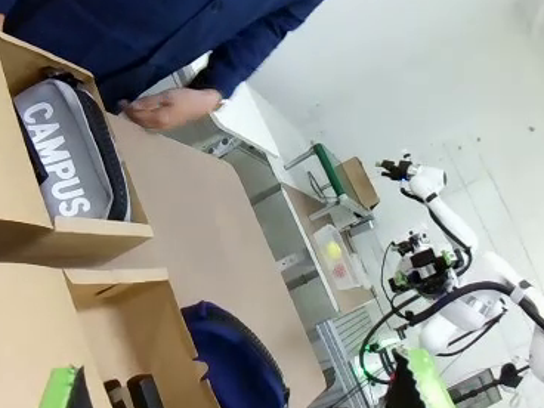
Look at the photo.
Of point (25, 21) and the grey pencil case at (71, 153), the one sitting further away is point (25, 21).
Relative to the camera, point (59, 234) sits at a depth of 0.46m.
In camera coordinates, point (405, 58) has a depth of 3.60m.
Between point (357, 269) and point (476, 141), the one more in the foreground is point (357, 269).
